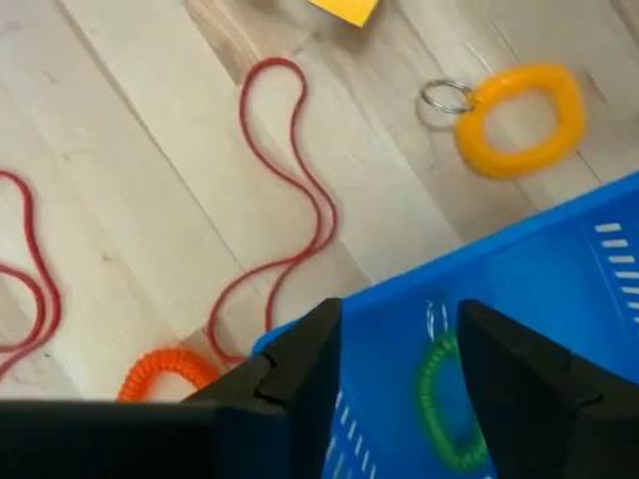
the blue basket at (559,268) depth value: 18.1 cm
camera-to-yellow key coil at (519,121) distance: 18.3 cm
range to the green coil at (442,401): 18.9 cm
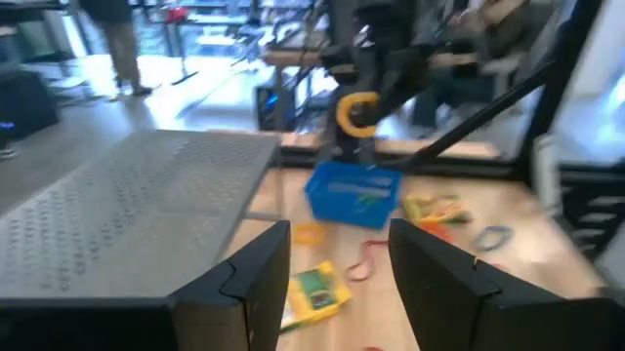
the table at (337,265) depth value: 45.9 cm
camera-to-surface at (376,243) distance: 49.8 cm
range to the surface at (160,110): 335.3 cm
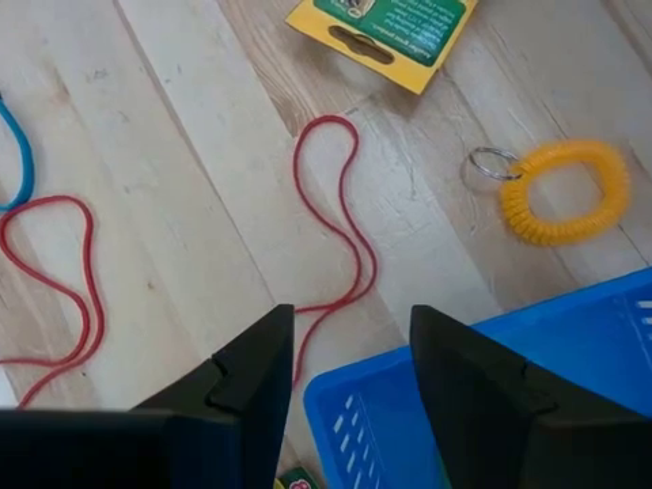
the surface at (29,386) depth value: 20.7 cm
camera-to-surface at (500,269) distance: 20.1 cm
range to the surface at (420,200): 20.6 cm
